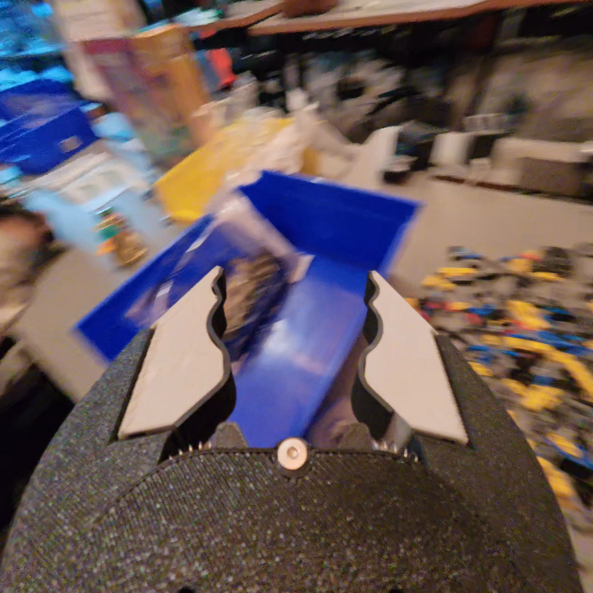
Prompt: Work out how far the blue bin at (337, 218) is from the camera's viewpoint. Measure in meters. Tell me briefly.
Response: 0.32 m, roughly.

Prompt: Which object, the surface at (24, 31) or the surface at (80, 514), has more distance to the camera? Tell me briefly.
Response: The surface at (24, 31).

Prompt: Estimate how far the blue bin at (337, 218) lies from the surface at (456, 89) in the physical scene. Measure in meters. Tell me briefly.
Response: Looks like 3.13 m.

Prompt: From this vantage point, how far off is the surface at (562, 346)? Measure in meters. Tell me briefly.
Response: About 0.24 m.

